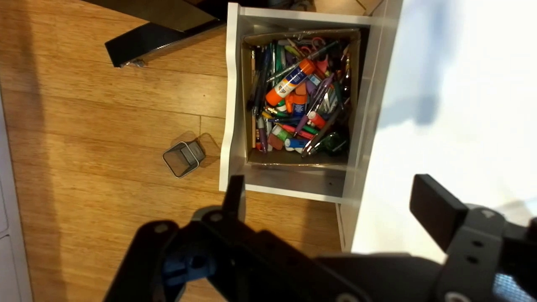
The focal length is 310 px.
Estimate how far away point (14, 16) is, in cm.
108.8
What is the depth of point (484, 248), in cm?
9.0
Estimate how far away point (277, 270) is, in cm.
8.2
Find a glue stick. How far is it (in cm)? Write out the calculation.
Pixel: (304, 69)
Opposite edges: (268, 103), (312, 61)
Span in the image = sqrt((312 - 268)^2 + (103 - 61)^2) = 61 px
Actual span ≈ 11.4 cm
Depth = focal length * actual span / span in the image = 310 * 11.4 / 61 = 57.9 cm
